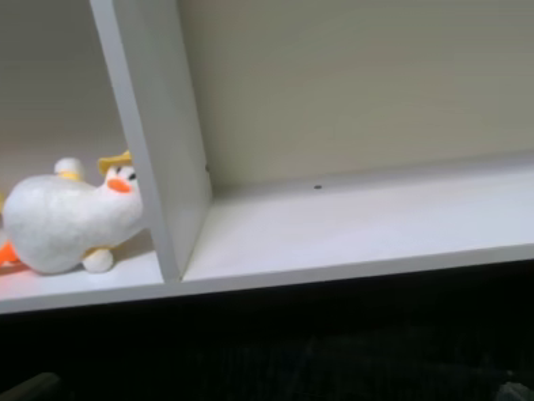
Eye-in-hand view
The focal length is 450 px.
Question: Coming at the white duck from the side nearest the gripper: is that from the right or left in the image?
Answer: Right

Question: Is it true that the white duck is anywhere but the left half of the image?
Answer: No

